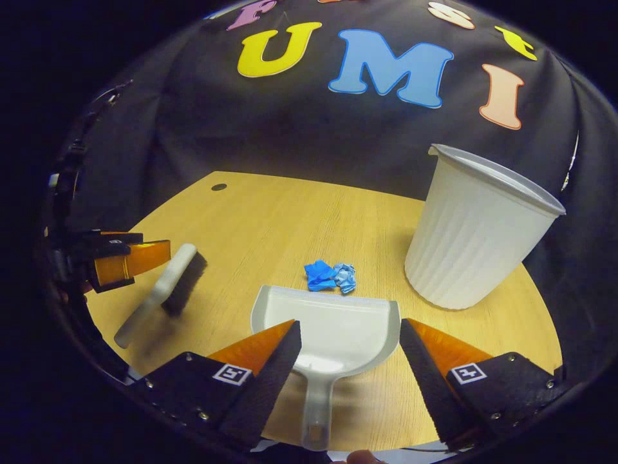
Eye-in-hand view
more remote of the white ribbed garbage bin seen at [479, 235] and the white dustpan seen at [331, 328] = the white dustpan
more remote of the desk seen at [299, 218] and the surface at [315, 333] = the desk seen at [299, 218]
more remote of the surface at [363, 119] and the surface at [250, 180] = the surface at [250, 180]
